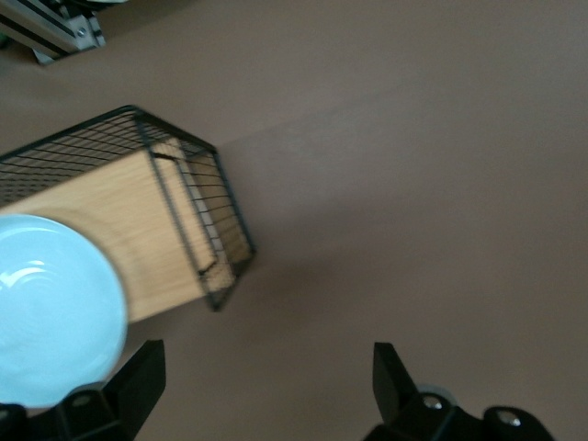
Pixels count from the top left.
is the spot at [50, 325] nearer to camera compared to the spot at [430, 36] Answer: Yes.
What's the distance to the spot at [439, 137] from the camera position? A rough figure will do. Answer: ~486 mm.
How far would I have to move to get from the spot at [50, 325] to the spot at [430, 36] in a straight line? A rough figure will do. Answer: ~562 mm.
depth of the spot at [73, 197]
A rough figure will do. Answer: ~335 mm.
